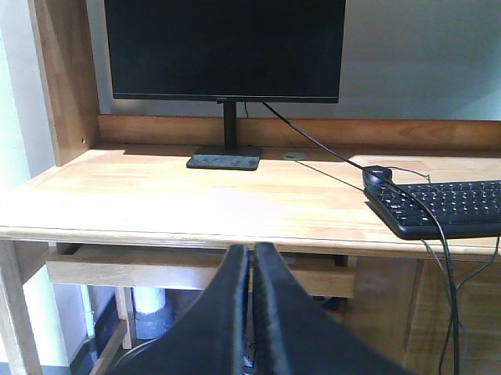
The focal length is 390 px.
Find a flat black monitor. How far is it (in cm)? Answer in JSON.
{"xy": [224, 48], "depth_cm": 89.6}
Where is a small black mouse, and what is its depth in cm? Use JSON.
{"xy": [376, 173], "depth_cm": 83.7}
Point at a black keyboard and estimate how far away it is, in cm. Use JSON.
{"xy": [446, 207], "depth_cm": 68.6}
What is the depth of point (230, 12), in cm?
86.9
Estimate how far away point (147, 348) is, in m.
0.066
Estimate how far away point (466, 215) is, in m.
0.663
